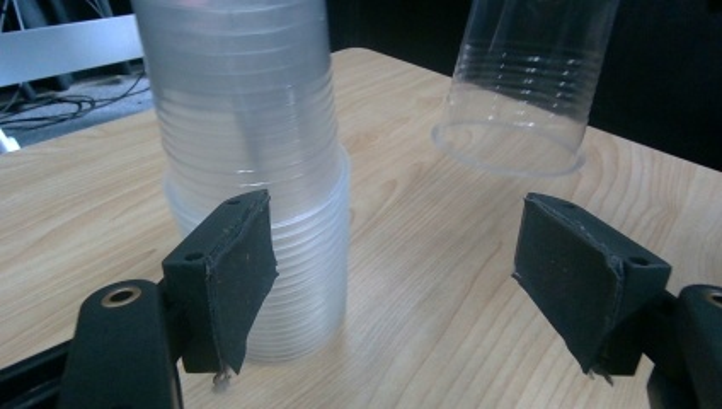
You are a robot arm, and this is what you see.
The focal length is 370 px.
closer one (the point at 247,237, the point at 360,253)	the point at 247,237
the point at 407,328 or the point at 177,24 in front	the point at 177,24
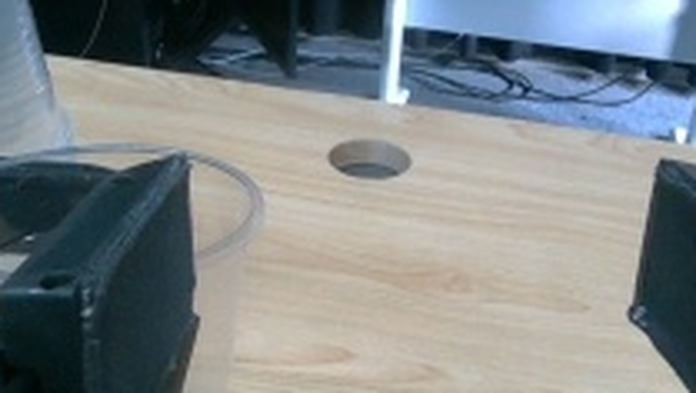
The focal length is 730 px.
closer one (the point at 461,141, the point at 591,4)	the point at 461,141
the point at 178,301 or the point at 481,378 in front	the point at 178,301
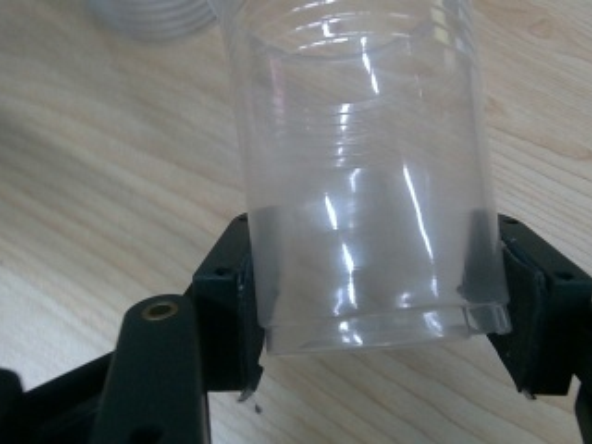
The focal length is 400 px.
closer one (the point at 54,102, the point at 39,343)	the point at 39,343
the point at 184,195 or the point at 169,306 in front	the point at 169,306
